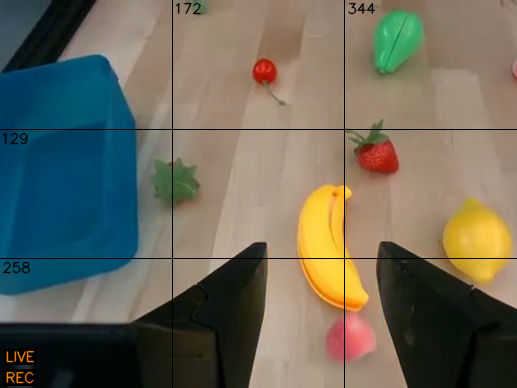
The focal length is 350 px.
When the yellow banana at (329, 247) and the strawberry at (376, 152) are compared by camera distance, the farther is the strawberry.
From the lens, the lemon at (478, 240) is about twenty-one centimetres away.
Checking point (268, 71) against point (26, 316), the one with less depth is point (26, 316).
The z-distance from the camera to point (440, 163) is twenty-nine centimetres.
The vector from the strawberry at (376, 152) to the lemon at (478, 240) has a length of ten centimetres.
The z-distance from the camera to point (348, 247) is twenty-six centimetres.
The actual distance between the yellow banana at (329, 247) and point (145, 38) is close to thirty-six centimetres.
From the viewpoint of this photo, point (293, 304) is twenty-five centimetres away.
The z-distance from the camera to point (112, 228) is twenty-four centimetres.
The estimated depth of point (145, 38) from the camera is forty-four centimetres.
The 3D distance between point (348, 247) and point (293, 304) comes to six centimetres.
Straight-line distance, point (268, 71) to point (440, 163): nineteen centimetres.
